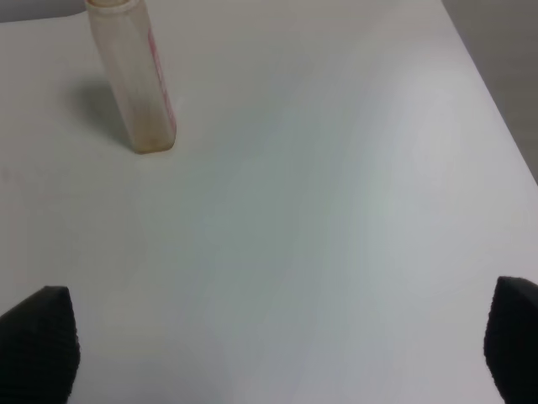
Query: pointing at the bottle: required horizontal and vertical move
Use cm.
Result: To center the bottle on the tool axis, the gripper moves 11 cm to the left and 2 cm up.
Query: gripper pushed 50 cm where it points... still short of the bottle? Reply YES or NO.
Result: NO.
